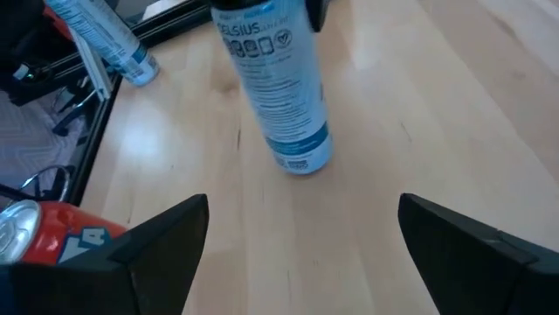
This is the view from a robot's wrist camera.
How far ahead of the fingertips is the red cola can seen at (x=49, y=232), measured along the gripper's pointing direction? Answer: 4.9 cm ahead.
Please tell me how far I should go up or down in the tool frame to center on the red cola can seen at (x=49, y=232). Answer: It's 4.8 cm down in the gripper's frame.
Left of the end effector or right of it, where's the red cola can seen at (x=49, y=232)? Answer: Left, that's it.
